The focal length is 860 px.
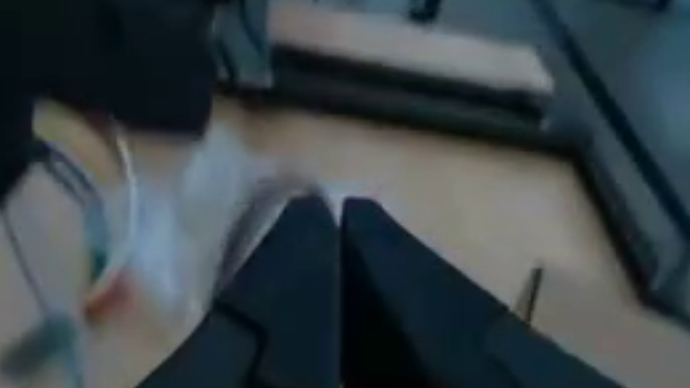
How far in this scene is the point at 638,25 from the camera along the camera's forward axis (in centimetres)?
314.1

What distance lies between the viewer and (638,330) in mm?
573

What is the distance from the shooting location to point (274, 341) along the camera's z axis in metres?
0.070

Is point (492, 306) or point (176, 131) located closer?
point (492, 306)

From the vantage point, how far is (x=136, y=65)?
0.153 meters

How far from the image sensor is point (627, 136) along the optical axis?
2.523 metres

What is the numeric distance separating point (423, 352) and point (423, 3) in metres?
2.606

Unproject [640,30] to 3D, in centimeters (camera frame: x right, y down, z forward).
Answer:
(103.2, -58.2, 313.0)

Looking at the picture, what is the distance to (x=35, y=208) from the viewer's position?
54.5 cm

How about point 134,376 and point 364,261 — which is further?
point 134,376

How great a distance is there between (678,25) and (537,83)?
263.3 cm

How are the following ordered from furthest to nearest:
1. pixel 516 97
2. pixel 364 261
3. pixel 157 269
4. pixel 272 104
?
pixel 516 97
pixel 272 104
pixel 157 269
pixel 364 261

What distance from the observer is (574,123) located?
812mm

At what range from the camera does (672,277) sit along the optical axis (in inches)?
26.76

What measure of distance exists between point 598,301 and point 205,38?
1.532 ft

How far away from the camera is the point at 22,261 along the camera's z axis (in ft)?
1.676

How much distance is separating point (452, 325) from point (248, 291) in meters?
0.019

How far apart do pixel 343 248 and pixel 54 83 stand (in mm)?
77

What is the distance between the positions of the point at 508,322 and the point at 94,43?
0.328ft

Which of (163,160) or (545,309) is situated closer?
(545,309)

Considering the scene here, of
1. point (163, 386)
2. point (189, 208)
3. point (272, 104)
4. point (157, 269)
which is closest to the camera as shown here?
point (163, 386)

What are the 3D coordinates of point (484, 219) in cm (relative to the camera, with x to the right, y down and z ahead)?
(10.5, 1.8, 69.5)

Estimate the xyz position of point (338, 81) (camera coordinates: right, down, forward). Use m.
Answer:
(-0.008, -0.100, 0.757)
